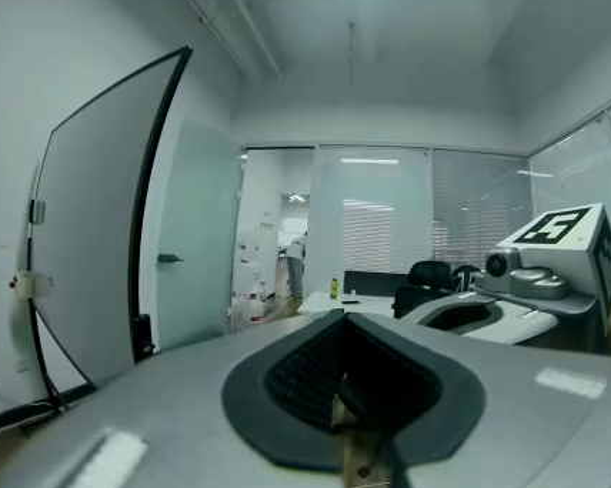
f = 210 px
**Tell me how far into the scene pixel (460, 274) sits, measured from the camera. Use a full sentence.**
The distance between the lens and pixel (460, 274) is 1.5 m.

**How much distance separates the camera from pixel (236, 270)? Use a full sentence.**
In camera coordinates, pixel (236, 270) has a depth of 2.8 m.

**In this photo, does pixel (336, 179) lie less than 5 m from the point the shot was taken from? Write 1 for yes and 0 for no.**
1

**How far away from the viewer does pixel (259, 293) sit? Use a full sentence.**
The depth of pixel (259, 293) is 3.2 m.

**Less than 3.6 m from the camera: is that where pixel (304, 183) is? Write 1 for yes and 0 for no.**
1

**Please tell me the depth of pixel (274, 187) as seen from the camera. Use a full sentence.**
The image puts pixel (274, 187) at a depth of 2.9 m.

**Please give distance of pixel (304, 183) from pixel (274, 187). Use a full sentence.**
distance from pixel (304, 183) to pixel (274, 187) is roughly 0.4 m

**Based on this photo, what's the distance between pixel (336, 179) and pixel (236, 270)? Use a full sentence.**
The Euclidean distance from pixel (336, 179) to pixel (236, 270) measures 1.7 m.

